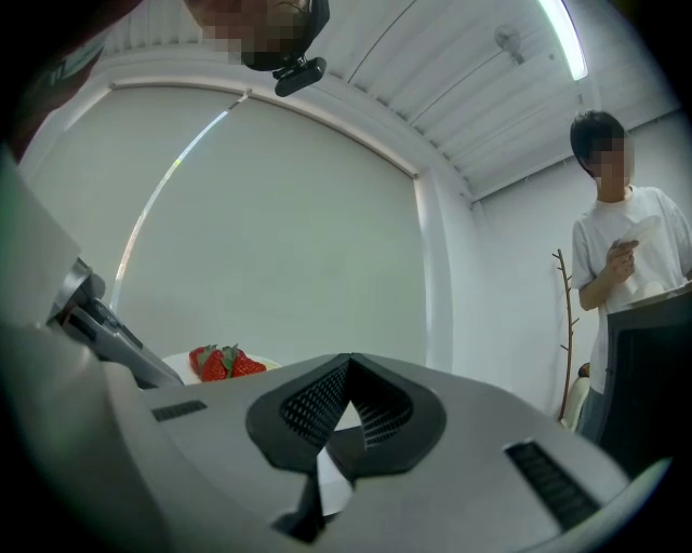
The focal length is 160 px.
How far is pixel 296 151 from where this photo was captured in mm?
886

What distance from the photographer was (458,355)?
0.930 m

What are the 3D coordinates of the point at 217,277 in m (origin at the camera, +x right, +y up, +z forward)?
(-0.542, -0.015, 0.558)

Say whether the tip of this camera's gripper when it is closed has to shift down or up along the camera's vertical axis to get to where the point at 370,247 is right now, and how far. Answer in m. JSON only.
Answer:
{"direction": "up", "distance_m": 0.210}

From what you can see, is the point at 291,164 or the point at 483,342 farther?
the point at 483,342

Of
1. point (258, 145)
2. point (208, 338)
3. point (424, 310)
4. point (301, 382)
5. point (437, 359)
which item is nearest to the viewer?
point (301, 382)

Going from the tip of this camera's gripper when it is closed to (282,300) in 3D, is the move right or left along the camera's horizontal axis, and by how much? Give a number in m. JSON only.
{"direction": "left", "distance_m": 0.290}

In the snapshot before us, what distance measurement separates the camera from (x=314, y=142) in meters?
0.980

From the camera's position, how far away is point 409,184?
1484 mm

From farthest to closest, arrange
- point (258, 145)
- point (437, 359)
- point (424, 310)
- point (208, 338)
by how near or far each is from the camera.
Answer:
point (424, 310)
point (437, 359)
point (258, 145)
point (208, 338)

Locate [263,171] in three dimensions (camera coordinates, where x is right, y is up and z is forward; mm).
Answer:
(-482, 561, 748)

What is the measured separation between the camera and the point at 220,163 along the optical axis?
630 mm

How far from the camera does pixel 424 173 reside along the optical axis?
1473 millimetres

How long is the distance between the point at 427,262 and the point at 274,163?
126.2 centimetres

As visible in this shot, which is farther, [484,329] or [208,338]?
[484,329]

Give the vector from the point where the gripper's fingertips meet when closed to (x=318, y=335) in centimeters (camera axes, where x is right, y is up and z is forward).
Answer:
(-14.3, -23.1, 60.8)

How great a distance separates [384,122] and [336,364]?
5.852ft

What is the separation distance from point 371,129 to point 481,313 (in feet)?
6.439

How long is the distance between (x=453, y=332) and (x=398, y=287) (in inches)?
18.70

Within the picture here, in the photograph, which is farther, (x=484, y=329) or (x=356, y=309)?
(x=484, y=329)

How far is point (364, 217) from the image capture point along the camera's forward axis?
1035mm

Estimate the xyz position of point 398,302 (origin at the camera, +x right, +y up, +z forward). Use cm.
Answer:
(29.9, -18.8, 100.7)

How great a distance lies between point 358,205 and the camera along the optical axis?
103.1 centimetres

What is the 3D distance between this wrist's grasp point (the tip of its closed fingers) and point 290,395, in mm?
53

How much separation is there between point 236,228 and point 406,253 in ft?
3.473

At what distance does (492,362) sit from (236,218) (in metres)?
2.413

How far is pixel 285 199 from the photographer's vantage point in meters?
0.784
